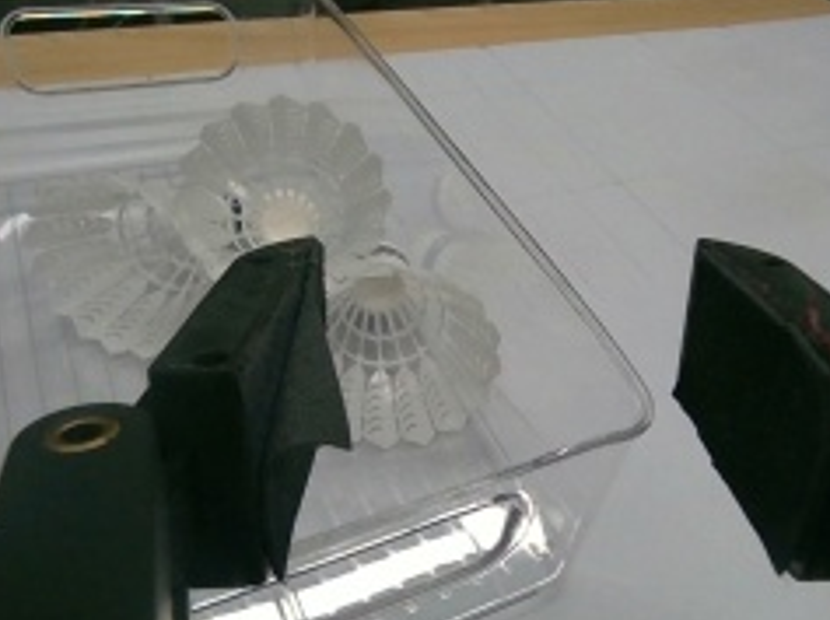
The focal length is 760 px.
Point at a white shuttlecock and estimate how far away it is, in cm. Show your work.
Location: (281, 173)
Endpoints: (178, 194), (379, 168)
Size in the image = sqrt((379 - 178)^2 + (194 - 168)^2) = 203 px
Actual size ≈ 6.3 cm
Depth = focal length * actual size / size in the image = 760 * 6.3 / 203 = 23.6 cm
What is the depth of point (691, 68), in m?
0.498
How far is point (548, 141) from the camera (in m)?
0.406
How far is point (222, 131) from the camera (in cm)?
23.2
